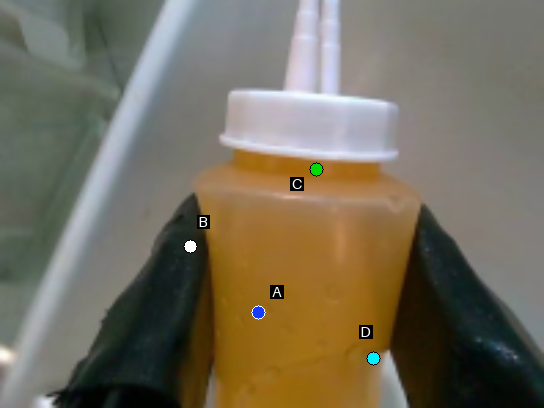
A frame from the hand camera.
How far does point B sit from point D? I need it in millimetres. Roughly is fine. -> approx 43 mm
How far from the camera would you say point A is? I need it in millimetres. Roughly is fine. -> Estimated at 69 mm.
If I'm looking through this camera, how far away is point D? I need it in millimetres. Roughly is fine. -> It's roughly 75 mm from the lens.
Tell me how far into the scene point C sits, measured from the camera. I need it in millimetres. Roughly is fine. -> Point C sits about 68 mm away.
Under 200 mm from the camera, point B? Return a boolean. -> True
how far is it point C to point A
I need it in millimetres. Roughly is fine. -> About 29 mm.
